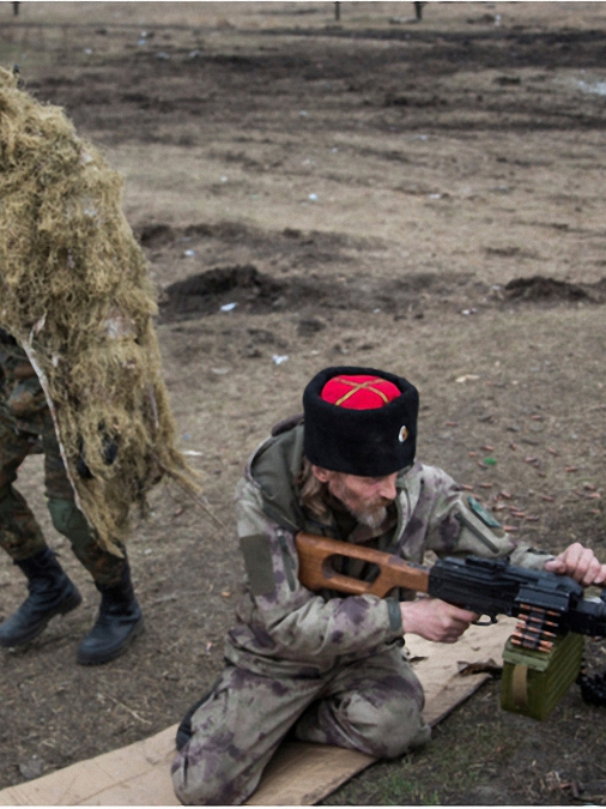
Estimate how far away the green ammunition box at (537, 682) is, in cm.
317.0
